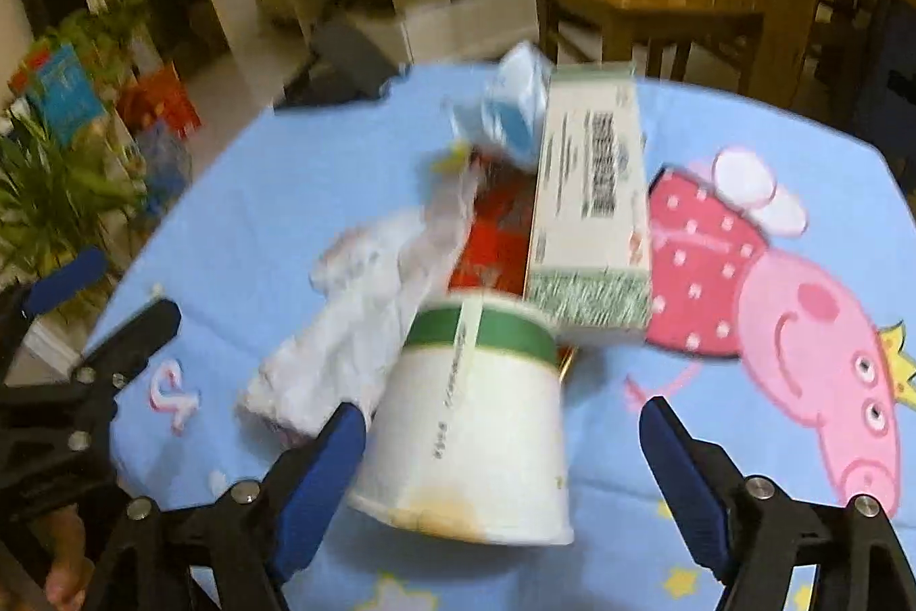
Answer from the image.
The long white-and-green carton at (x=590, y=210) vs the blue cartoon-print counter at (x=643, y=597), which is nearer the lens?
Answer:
The blue cartoon-print counter is closer.
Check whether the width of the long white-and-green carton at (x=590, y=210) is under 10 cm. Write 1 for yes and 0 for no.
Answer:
1
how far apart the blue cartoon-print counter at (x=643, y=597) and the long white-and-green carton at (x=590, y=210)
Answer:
That's roughly 0.155 m.
